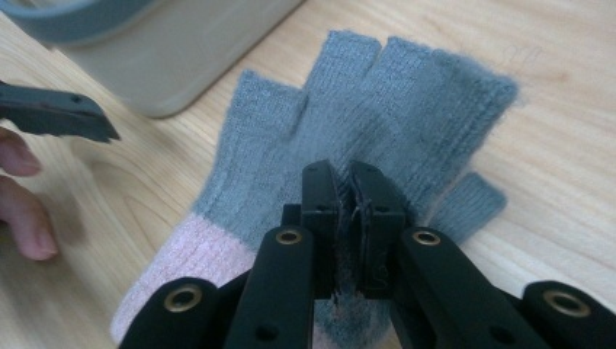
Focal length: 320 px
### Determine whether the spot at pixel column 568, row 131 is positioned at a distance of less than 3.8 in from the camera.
Nope

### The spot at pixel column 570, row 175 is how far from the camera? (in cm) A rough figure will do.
Approximately 17 cm

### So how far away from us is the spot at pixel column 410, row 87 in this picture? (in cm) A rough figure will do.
Approximately 10 cm

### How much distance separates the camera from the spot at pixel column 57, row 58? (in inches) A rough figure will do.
Approximately 10 in

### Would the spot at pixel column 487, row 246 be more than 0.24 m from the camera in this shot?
Nope

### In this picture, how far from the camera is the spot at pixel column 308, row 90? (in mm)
Approximately 118 mm

